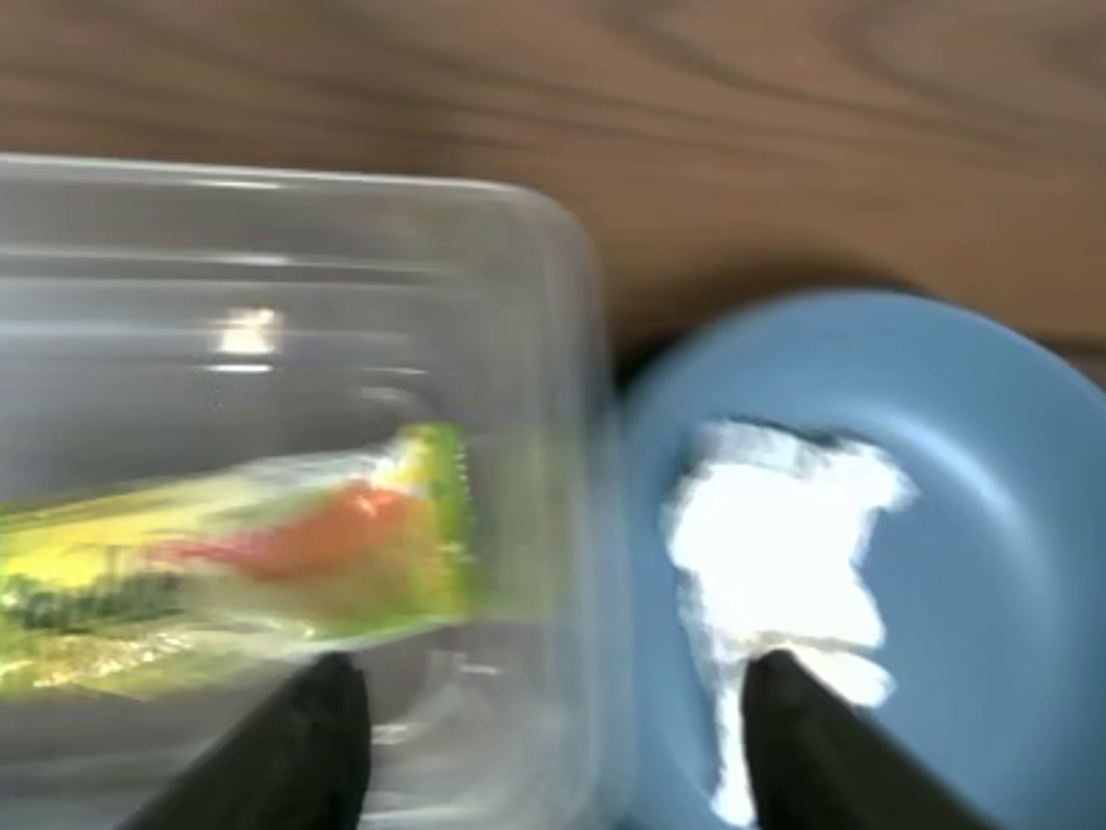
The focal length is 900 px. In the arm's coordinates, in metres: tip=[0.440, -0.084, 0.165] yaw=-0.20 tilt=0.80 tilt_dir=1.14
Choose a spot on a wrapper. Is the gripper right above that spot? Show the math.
Wrapper: pixel (136, 590)
Spot straight below the gripper: (404, 683)
Error right in the image ≈ -0.067 m
Error up in the image ≈ 0.020 m
Image right, in the arm's axes = (cos(yaw), sin(yaw)) = (cos(-0.20), sin(-0.20)) = (0.980, -0.199)
Image up, in the arm's axes = (-sin(yaw), cos(yaw)) = (0.199, 0.980)
Move = error right · image right + error up · image up = -0.067 · (0.980, -0.199) + 0.020 · (0.199, 0.980) = (-0.062, 0.033) m
Target = tip + move = (0.440, -0.084) + (-0.062, 0.033) = (0.378, -0.051) m
Length of the move = √((-0.062)² + 0.033²) = 0.070 m
Lined up (within 0.02 m)? 0.070 ≥ 0.02, so no
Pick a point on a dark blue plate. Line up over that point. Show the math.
Dark blue plate: pixel (1065, 657)
Spot straight below the gripper: (404, 683)
Error right in the image ≈ 0.204 m
Error up in the image ≈ 0.008 m
Image right, in the arm's axes = (cos(yaw), sin(yaw)) = (cos(-0.20), sin(-0.20)) = (0.980, -0.199)
Image up, in the arm's axes = (-sin(yaw), cos(yaw)) = (0.199, 0.980)
Move = error right · image right + error up · image up = 0.204 · (0.980, -0.199) + 0.008 · (0.199, 0.980) = (0.202, -0.033) m
Target = tip + move = (0.440, -0.084) + (0.202, -0.033) = (0.642, -0.117) m
Length of the move = √(0.202² + (-0.033)²) = 0.205 m
Already lined up (within 0.02 m)? 0.205 ≥ 0.02, so no
